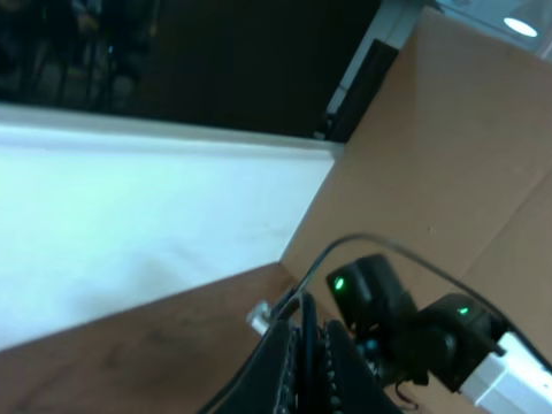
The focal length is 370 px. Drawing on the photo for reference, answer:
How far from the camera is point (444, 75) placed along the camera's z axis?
74.1 centimetres

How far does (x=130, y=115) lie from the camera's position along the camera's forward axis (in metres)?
0.578

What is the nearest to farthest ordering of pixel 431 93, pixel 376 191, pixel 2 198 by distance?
1. pixel 2 198
2. pixel 431 93
3. pixel 376 191

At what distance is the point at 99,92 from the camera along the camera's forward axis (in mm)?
532

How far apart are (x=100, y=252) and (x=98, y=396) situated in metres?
0.221

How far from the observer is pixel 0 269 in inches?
20.39

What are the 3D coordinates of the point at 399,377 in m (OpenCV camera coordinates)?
(0.119, 0.163, 0.346)

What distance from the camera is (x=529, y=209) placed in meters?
0.661

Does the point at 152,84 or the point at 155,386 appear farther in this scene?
the point at 155,386

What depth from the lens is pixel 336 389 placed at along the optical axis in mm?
60

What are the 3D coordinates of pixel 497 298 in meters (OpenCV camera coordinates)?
(0.450, 0.186, 0.717)

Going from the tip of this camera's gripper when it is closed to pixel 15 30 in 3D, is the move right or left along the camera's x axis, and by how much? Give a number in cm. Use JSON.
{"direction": "left", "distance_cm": 29.5}

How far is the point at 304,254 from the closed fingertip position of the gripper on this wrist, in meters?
0.975

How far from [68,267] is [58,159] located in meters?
0.192

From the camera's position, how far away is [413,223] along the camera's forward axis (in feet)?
2.722

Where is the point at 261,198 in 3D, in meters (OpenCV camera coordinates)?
(-0.029, -0.019, 0.848)

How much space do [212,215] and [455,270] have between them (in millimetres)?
527

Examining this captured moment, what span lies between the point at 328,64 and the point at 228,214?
390 mm

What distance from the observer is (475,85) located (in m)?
0.702

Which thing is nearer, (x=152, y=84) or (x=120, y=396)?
(x=152, y=84)

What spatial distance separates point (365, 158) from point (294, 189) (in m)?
0.188

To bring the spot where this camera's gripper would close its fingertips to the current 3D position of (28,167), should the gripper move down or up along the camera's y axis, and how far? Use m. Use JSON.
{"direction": "up", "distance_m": 0.081}

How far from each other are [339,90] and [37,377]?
0.786m

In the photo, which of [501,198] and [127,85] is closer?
[127,85]

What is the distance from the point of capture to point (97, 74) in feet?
1.692

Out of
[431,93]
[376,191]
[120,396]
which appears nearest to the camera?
[120,396]

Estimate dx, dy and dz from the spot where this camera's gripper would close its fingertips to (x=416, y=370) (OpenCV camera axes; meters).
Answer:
(0.117, 0.111, 0.224)
